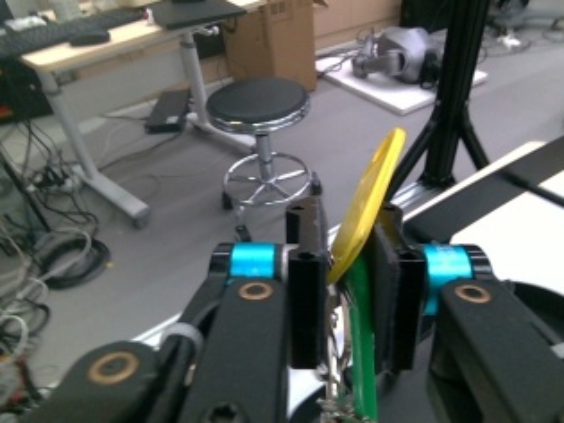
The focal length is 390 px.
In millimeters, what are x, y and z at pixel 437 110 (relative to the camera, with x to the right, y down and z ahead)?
(530, -344, 1294)

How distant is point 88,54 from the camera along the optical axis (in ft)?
3.410

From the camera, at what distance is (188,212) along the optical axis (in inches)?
59.57

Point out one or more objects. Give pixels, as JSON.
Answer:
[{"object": "yellow tag", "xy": [362, 203]}]

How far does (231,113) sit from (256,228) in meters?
0.432

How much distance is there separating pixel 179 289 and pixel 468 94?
3.680 feet

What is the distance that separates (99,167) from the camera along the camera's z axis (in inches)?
71.90

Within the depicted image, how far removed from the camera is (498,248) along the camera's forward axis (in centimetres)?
38.8

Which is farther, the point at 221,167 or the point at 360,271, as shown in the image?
the point at 221,167

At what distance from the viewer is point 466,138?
1.294 metres

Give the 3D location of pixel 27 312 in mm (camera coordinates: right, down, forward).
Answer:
(-762, 304, 1200)

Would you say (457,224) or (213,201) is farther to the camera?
(213,201)

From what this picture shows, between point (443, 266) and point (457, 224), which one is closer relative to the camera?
point (443, 266)

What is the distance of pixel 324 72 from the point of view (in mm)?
2415

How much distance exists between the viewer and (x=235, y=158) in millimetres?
1783

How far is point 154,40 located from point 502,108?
1731mm

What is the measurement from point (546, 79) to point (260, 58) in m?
1.671

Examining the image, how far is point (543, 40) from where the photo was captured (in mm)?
2693
